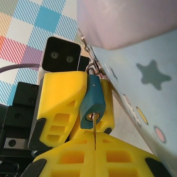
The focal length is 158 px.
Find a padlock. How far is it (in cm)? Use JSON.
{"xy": [93, 101], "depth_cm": 8.6}
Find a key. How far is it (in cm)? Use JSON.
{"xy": [94, 130], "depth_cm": 8.9}
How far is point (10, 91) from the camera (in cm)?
64.9
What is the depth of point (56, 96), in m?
0.098
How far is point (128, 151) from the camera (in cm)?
6.9
